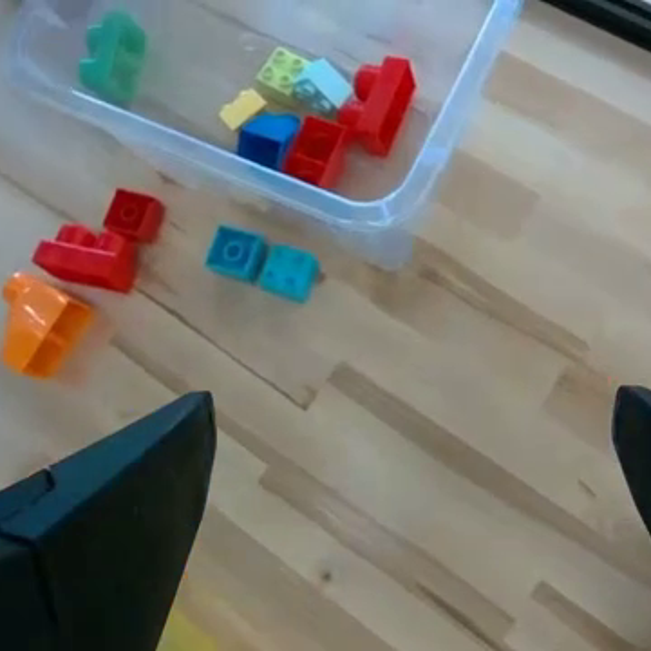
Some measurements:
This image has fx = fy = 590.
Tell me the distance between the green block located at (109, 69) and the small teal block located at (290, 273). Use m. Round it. I'd say 0.23 meters.
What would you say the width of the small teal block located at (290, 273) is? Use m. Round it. Best guess: 0.04 meters.
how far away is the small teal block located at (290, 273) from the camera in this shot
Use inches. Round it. It's roughly 16 inches from the lens.
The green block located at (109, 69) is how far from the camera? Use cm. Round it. About 46 centimeters.
